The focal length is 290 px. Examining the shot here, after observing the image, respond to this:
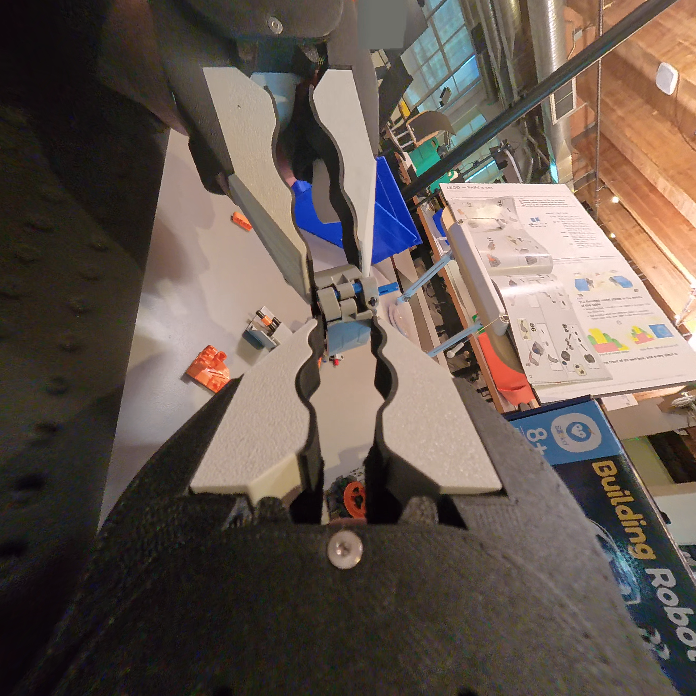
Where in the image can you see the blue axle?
(388, 288)

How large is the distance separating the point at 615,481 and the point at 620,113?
20.752 ft

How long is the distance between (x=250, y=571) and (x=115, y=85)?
33.6 centimetres

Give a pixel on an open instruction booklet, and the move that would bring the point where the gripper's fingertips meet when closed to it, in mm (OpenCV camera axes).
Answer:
(546, 282), offset (309, -87, 302)

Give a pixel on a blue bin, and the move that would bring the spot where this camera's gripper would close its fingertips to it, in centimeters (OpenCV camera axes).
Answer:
(388, 226), offset (6.4, -18.1, 31.6)

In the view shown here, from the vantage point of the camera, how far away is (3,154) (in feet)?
0.502

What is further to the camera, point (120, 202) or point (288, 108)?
point (120, 202)

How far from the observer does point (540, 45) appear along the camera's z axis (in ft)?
13.112

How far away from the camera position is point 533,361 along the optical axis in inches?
15.15

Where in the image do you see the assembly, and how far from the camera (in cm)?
(340, 301), 14.0 cm

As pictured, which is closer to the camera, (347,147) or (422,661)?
(422,661)

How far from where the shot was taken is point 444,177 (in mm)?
2950

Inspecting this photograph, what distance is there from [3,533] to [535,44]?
640.9 cm

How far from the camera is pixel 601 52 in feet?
2.715

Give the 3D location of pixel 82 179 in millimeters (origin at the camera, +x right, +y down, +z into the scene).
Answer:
(-163, -103, 179)

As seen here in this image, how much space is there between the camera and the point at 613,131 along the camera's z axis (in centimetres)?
440.2

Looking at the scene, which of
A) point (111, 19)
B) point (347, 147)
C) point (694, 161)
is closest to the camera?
point (347, 147)

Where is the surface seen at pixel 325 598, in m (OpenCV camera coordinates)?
(-0.003, 0.038, 0.044)

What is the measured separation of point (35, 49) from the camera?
0.190m

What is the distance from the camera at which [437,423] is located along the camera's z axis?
78 millimetres

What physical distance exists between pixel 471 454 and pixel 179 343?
0.680 ft
